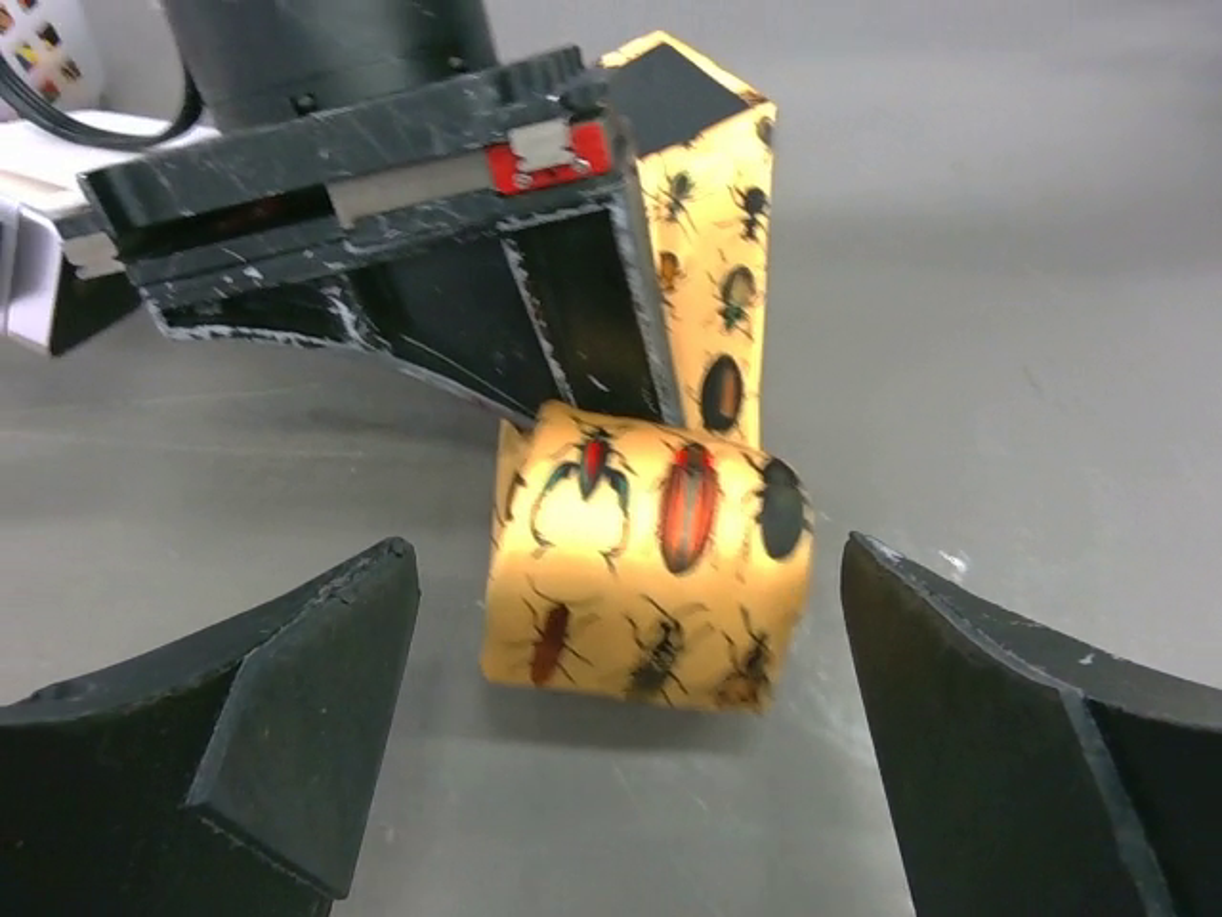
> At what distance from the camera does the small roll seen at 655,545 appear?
The depth is 5.4 inches.
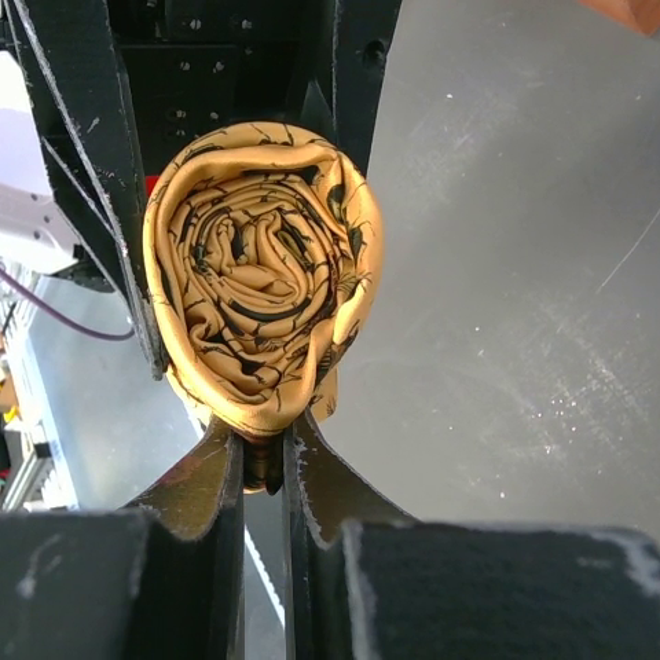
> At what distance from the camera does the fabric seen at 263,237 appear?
The depth is 5.2 inches.
